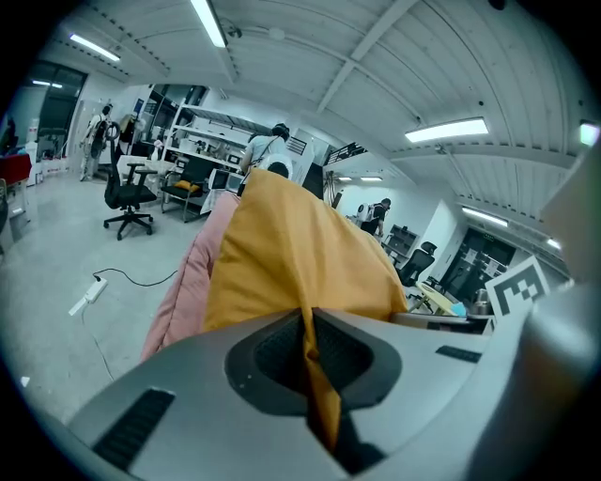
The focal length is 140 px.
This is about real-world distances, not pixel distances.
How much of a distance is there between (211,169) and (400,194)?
4.755 m

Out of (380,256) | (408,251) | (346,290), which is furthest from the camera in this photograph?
(408,251)

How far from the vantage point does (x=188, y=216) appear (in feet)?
6.227

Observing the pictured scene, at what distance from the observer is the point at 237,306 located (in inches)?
4.28

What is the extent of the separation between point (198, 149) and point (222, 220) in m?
2.906

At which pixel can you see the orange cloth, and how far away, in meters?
(303,253), 0.123 meters

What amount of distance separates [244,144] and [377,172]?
4350mm

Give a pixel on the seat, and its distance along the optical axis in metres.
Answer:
(187,281), 0.343 metres

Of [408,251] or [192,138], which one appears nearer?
[192,138]

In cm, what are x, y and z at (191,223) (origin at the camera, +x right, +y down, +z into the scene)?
(-171.8, -27.5, 184.7)

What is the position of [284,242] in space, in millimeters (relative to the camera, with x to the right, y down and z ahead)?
(-16, 2, 117)

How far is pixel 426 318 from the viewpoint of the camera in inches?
4.50

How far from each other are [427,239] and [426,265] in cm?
133.8

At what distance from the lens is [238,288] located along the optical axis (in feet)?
0.370

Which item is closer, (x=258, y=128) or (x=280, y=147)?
(x=280, y=147)

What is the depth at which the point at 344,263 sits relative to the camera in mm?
146

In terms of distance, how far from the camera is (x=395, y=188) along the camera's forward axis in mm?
3849

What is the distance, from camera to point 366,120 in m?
2.164

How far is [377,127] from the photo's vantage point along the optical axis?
2198 mm
